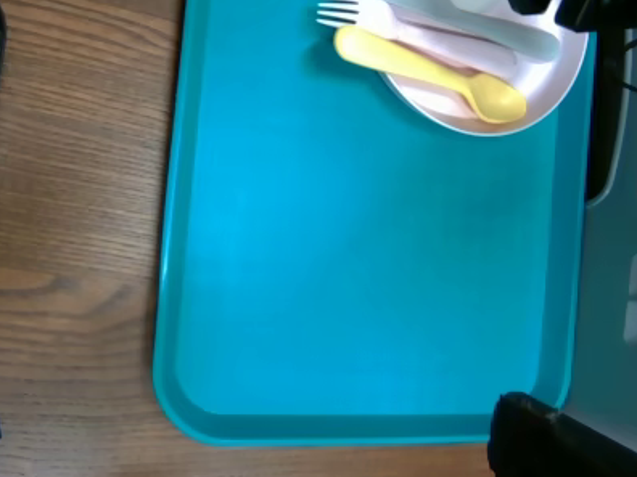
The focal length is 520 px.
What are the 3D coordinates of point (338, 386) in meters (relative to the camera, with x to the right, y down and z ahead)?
(0.012, 0.097, 0.352)

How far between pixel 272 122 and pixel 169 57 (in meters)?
0.075

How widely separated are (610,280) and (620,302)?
0.056ft

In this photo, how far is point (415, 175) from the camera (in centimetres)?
37.1

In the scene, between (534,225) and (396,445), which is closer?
(396,445)

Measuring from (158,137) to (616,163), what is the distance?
32.3 centimetres

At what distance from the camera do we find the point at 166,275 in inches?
11.55

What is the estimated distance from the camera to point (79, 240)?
0.937ft

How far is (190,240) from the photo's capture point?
31.0 centimetres

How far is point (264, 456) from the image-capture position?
1.099 feet

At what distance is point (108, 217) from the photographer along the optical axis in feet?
0.958

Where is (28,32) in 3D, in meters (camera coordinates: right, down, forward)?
(-0.163, -0.116, 0.271)

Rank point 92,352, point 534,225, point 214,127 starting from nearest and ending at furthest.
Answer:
point 92,352
point 214,127
point 534,225

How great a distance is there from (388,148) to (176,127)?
5.76 inches

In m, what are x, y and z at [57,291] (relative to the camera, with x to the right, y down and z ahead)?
(-0.149, 0.031, 0.281)

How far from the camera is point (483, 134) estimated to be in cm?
36.7

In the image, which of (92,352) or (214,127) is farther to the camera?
(214,127)

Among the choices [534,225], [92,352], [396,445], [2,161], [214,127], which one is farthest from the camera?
[534,225]

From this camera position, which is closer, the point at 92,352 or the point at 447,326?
the point at 92,352

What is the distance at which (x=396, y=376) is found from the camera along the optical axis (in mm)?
369

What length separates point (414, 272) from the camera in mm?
373

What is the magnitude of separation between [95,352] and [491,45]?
0.331 metres

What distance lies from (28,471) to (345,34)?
1.024 ft
